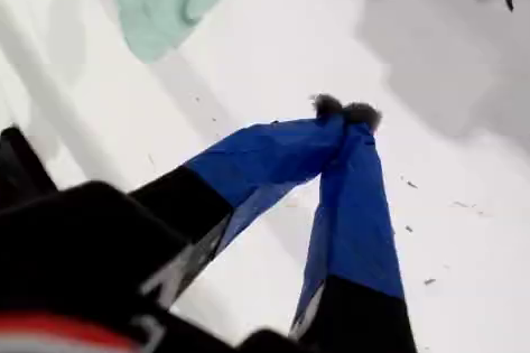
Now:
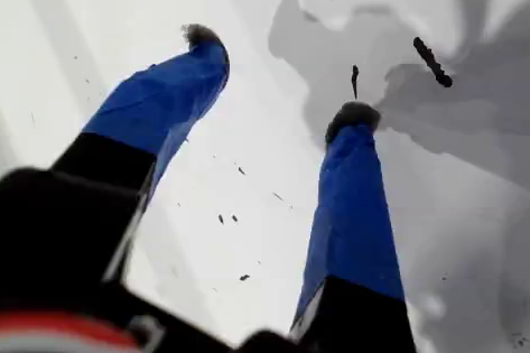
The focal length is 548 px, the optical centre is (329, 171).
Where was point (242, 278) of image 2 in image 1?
[427, 282]
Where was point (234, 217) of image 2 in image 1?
[409, 228]
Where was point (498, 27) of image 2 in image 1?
out of view
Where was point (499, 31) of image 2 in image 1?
out of view
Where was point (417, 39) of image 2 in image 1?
out of view
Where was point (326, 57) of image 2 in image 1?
[513, 68]
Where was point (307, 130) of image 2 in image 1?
[494, 139]
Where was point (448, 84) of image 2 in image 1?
out of view
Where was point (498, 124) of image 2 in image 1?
out of view
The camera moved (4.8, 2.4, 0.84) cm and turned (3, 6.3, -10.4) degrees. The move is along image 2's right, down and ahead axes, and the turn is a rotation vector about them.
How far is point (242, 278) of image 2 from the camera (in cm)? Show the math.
Match in image 1: (427, 282)
Lens distortion: small
Without the rotation = (427, 282) rotated by (-3, -6.3, 10.4) degrees = (343, 321)
Disparity in x = 343 - 242 = 101 px
Pixels from centre = 343 - 329 = 14 px
Depth = (focal length * move right - pixels from centre * move ahead) / disparity = (548 * 4.8 - 14 * 0.84) / 101 = (2630.4 - 11.76) / 101 = 2618.64 / 101 = 25.9 cm
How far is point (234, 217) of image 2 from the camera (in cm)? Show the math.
Match in image 1: (409, 228)
Lens distortion: small
Without the rotation = (409, 228) rotated by (-3, -6.3, 10.4) degrees = (335, 265)
Disparity in x = 335 - 234 = 101 px
Pixels from centre = 335 - 329 = 6 px
Depth = (focal length * move right - pixels from centre * move ahead) / disparity = (548 * 4.8 - 6 * 0.84) / 101 = (2630.4 - 5.04) / 101 = 2625.36 / 101 = 26.0 cm
